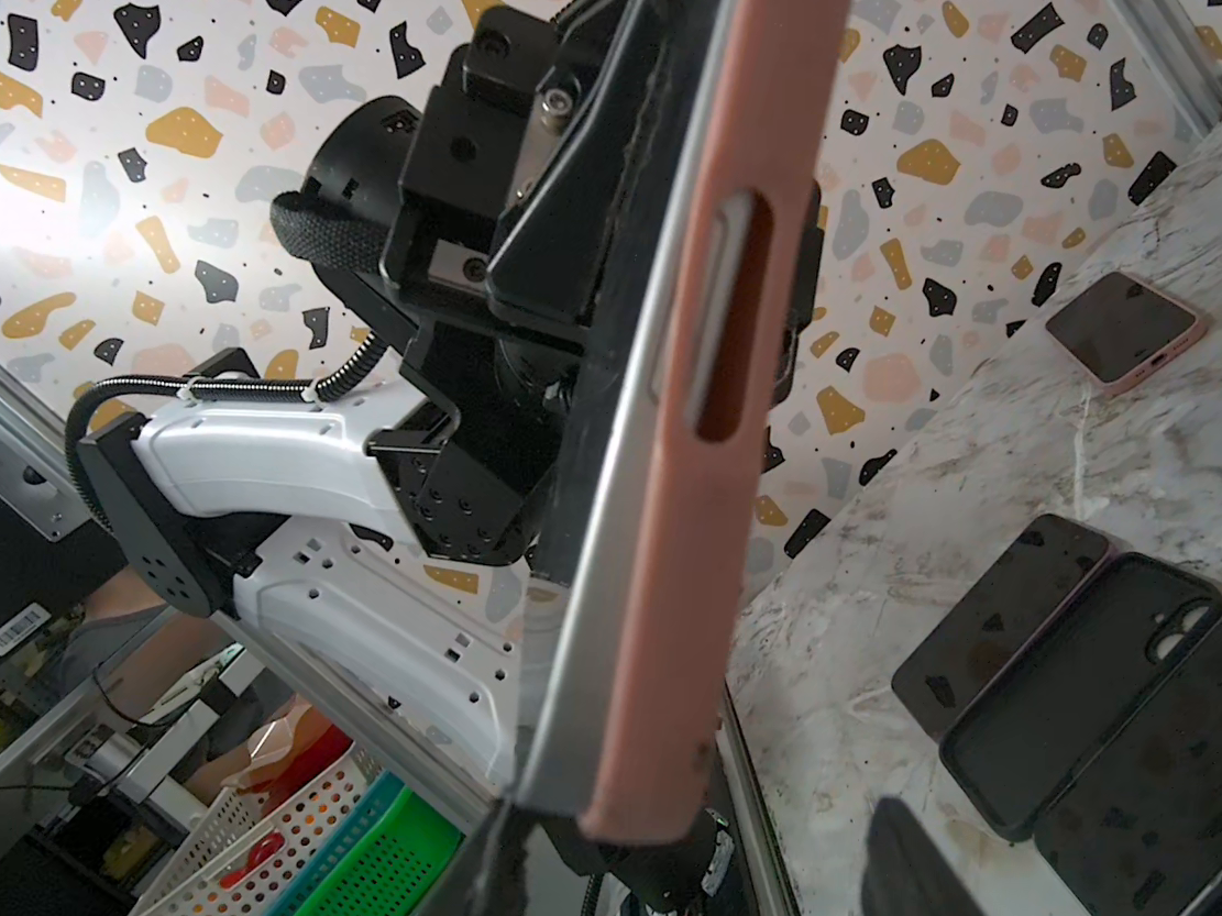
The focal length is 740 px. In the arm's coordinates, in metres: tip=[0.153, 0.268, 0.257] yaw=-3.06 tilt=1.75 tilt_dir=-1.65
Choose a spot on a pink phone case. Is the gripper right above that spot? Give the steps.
Pink phone case: pixel (751, 205)
Going straight down, the gripper lands: below the image
Offset right in the image ≈ 0.052 m
Offset up in the image ≈ -0.010 m, after correcting for the viewing angle (in raw pixels, the point is above the landing spot)
Image right, in the arm's axes = (cos(yaw), sin(yaw)) = (cos(-3.06), sin(-3.06)) = (-0.997, -0.082)
Image up, in the arm's axes = (-sin(yaw), cos(yaw)) = (0.082, -0.997)
Move = offset right × image right + offset up × image up = 0.052 × (-0.997, -0.082) + (-0.010) × (0.082, -0.997) = (-0.053, 0.006) m
New position = tip + move = (0.153, 0.268) + (-0.053, 0.006) = (0.100, 0.274) m
Length of the move = √((-0.053)² + 0.006²) = 0.053 m
Lined up (within 0.02 m)? 0.053 ≥ 0.02, so no
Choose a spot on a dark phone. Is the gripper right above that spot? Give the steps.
Dark phone: pixel (1031, 580)
Going straight down, the gripper lands: below the image
Offset right in the image ≈ 0.075 m
Offset up in the image ≈ 0.328 m
Image right, in the arm's axes = (cos(yaw), sin(yaw)) = (cos(-3.06), sin(-3.06)) = (-0.997, -0.082)
Image up, in the arm's axes = (-sin(yaw), cos(yaw)) = (0.082, -0.997)
Move = offset right × image right + offset up × image up = 0.075 × (-0.997, -0.082) + 0.328 × (0.082, -0.997) = (-0.048, -0.333) m
New position = tip + move = (0.153, 0.268) + (-0.048, -0.333) = (0.105, -0.065) m
Length of the move = √((-0.048)² + (-0.333)²) = 0.336 m
Lined up (within 0.02 m)? 0.336 ≥ 0.02, so no
